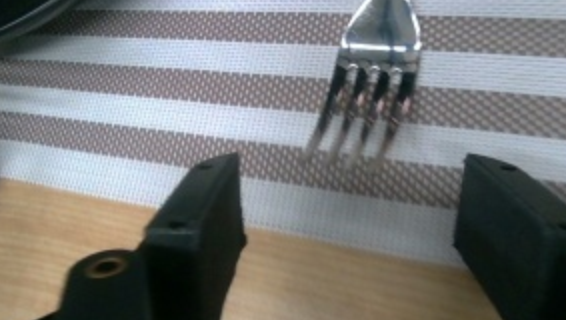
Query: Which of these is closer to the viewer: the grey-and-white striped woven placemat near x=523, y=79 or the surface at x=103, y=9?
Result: The grey-and-white striped woven placemat near x=523, y=79.
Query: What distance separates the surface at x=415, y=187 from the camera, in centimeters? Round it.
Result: 12 centimeters.
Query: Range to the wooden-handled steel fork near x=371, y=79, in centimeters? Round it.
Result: 13 centimeters.
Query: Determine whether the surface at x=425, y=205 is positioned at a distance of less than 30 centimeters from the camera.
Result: Yes.
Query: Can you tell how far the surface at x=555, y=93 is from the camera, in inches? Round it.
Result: 4 inches.
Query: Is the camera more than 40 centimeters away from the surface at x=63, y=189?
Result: No.
